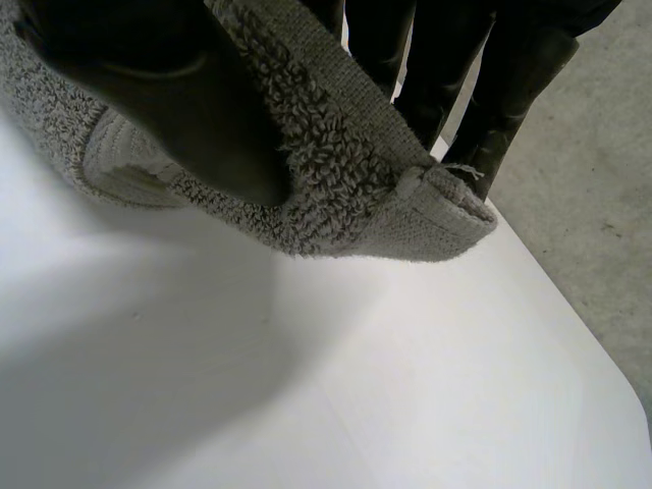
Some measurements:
sensor-to-point at [623, 318] distance:
57.6 cm
the point at [589, 366] camera range:
51.2 cm
the point at [598, 29] z-depth:
53.5 cm
estimated depth of the point at [625, 325]:
57.7 cm
measured depth of the point at [633, 136]:
53.4 cm
Euclidean the point at [637, 205]–the point at [609, 215]:
3.3 cm
the point at [637, 205] depth estimate:
54.5 cm
depth at the point at [609, 215]:
56.5 cm
